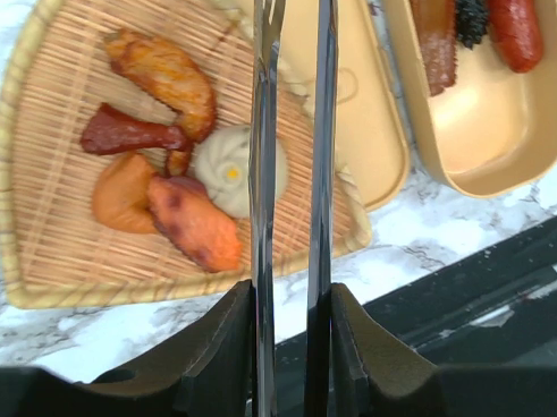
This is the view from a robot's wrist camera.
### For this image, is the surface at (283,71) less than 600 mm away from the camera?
Yes.

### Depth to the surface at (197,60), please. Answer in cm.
28.2 cm.

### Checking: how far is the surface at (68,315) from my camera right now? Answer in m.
0.330 m.

